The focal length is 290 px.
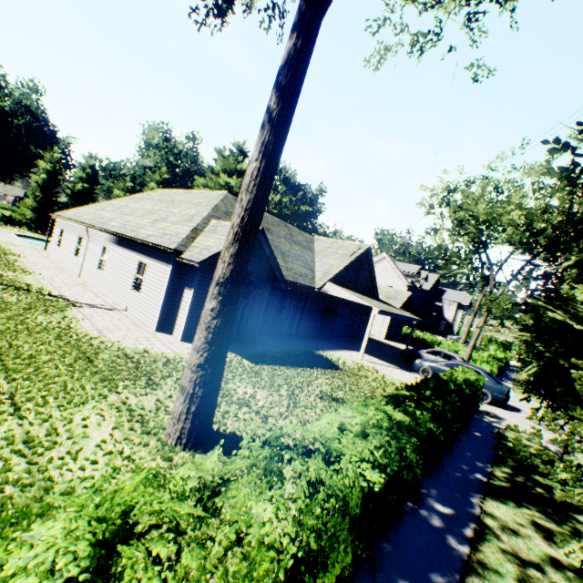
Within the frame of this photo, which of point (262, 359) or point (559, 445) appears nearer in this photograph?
point (559, 445)

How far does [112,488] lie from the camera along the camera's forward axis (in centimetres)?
207

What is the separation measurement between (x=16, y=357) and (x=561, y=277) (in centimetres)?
1098

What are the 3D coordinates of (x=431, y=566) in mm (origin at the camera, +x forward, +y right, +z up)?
(4254, 2041, -4008)

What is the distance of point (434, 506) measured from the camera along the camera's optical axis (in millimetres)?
5645

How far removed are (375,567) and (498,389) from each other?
14788 mm

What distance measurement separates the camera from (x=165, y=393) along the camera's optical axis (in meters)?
7.19

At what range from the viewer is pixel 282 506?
236 cm

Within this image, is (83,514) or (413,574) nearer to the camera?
(83,514)

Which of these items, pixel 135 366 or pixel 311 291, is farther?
pixel 311 291

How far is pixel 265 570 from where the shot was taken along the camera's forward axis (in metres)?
1.90

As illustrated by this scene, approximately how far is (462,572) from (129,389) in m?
7.10

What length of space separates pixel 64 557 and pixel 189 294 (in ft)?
34.9

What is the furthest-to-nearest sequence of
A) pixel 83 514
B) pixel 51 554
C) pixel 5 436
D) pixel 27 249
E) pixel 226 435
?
1. pixel 27 249
2. pixel 226 435
3. pixel 5 436
4. pixel 83 514
5. pixel 51 554

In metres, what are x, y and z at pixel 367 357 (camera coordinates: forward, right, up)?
(19.00, 4.96, -4.30)

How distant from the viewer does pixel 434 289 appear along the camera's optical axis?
59875mm

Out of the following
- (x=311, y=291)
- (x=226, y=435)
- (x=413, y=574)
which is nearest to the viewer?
(x=413, y=574)

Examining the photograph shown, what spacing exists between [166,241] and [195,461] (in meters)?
9.55

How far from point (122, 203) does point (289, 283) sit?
15328mm

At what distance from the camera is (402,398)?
254 inches

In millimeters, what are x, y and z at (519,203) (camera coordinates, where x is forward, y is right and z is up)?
(21250, 16635, 6408)

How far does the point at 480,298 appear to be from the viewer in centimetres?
3609

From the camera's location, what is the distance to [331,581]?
3.10 meters
